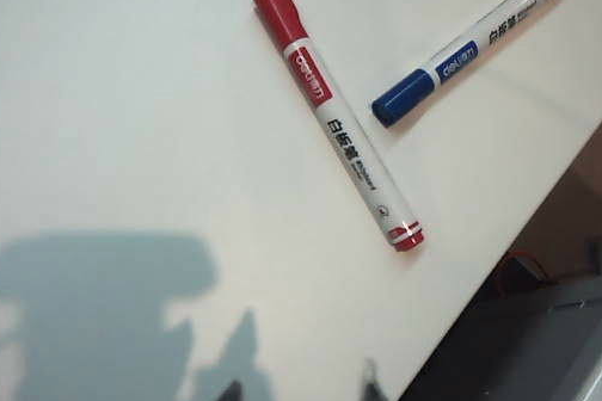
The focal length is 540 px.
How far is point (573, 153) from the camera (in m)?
0.300
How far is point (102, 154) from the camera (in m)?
0.238
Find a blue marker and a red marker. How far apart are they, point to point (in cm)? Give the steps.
Blue marker: at (397, 102), depth ≈ 26.5 cm
Red marker: at (401, 229), depth ≈ 25.4 cm
Difference across the image ≈ 6.2 cm
Depth difference = 26.5 - 25.4 = 1.1 cm
Straight-line distance = sqrt(difference across the image^2 + depth difference^2) = sqrt(6.2^2 + 1.1^2) = 6.3 cm
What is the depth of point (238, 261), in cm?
24.3
